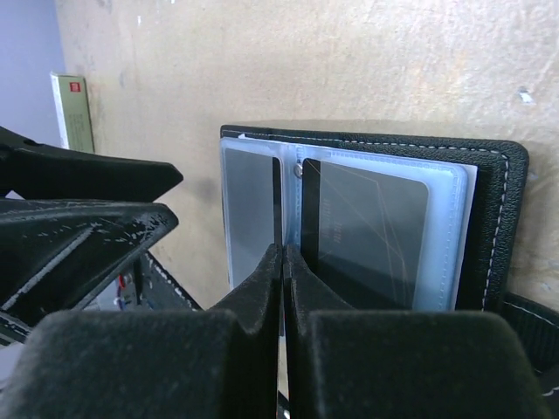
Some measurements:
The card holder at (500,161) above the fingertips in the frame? Yes.
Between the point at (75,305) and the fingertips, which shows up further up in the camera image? The fingertips.
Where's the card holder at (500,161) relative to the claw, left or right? Right.
